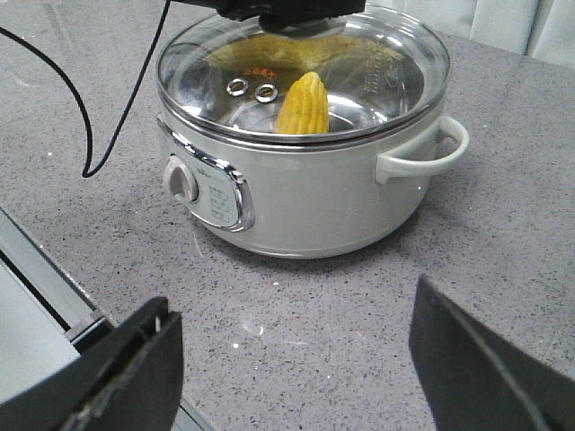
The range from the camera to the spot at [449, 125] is 33.0 centimeters.
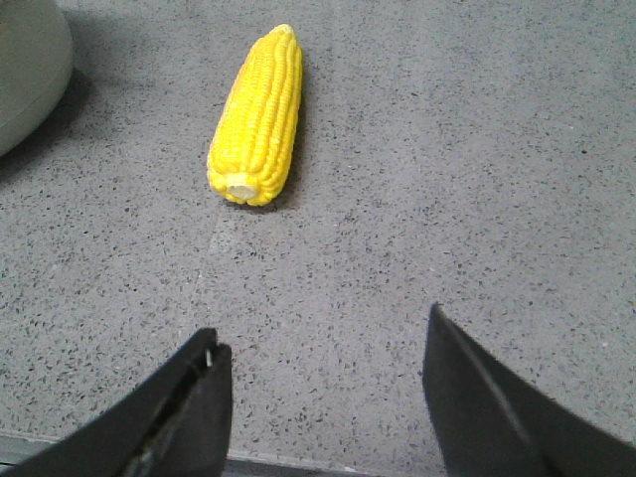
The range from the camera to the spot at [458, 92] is 38.7 centimeters.
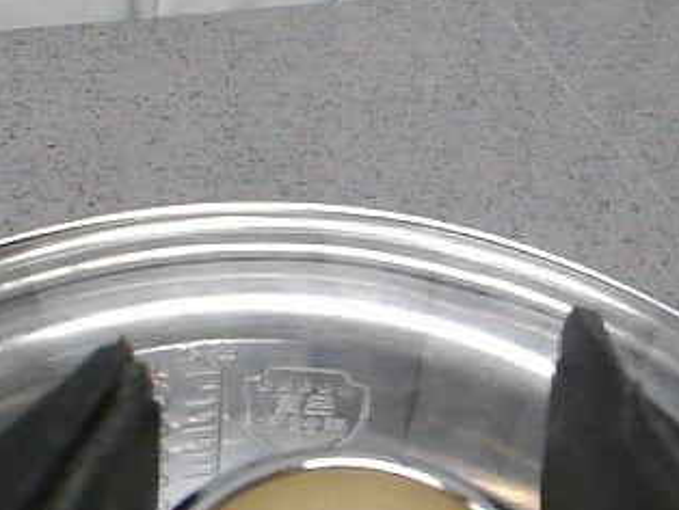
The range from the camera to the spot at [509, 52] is 53.5 centimeters.
